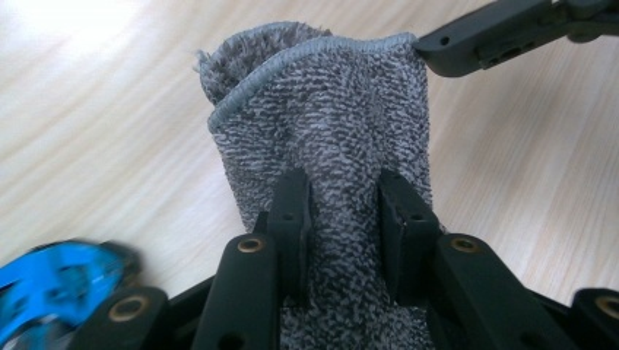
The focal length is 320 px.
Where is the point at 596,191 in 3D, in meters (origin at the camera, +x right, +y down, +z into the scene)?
(0.185, 0.011, 0.204)

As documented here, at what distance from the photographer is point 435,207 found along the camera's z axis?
185 mm

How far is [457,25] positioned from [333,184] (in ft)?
0.23

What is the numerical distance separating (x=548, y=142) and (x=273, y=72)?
213 millimetres

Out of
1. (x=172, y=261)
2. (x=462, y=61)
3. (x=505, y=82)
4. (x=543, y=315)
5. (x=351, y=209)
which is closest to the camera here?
(x=543, y=315)

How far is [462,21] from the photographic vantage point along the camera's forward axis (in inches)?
4.07

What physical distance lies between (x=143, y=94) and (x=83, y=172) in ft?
0.18

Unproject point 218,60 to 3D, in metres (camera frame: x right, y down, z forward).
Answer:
(-0.028, -0.035, 0.095)

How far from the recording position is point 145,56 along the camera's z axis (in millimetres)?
191

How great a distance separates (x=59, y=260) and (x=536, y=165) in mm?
268

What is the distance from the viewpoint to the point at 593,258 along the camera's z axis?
0.19m

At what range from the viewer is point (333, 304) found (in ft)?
0.25

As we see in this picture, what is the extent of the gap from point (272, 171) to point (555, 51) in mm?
262

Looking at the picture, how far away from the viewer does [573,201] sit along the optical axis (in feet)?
0.65

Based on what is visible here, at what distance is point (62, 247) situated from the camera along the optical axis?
139 millimetres

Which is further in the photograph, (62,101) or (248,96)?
(62,101)

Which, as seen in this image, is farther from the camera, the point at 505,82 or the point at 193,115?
the point at 505,82

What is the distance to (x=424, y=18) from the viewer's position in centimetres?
23.1

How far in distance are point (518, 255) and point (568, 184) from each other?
0.06 metres

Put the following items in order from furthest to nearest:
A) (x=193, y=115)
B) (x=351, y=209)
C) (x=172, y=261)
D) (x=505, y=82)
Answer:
(x=505, y=82), (x=193, y=115), (x=172, y=261), (x=351, y=209)

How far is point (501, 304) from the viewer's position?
51mm

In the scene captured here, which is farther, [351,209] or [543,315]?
[351,209]

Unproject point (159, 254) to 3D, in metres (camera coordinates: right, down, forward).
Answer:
(-0.075, 0.040, 0.158)
